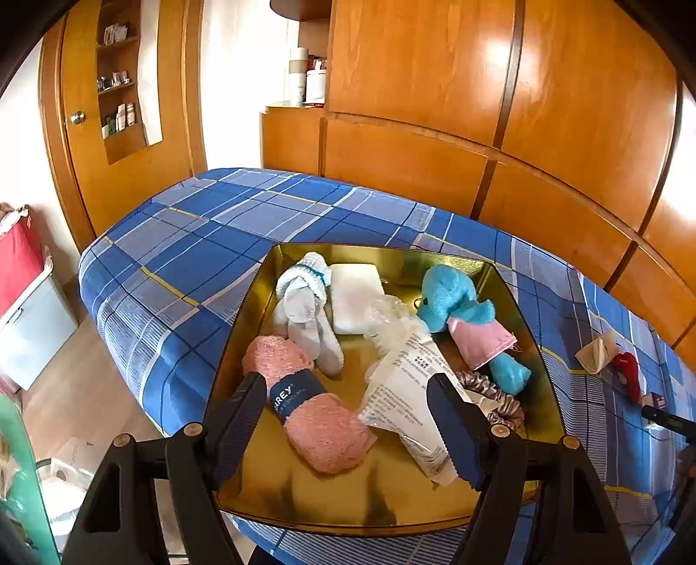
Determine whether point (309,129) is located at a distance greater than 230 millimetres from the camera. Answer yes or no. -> Yes.
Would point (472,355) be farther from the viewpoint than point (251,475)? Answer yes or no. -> Yes.
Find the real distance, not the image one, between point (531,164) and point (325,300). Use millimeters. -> Roughly 464 millimetres.
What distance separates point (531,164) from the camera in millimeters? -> Roughly 365 millimetres.
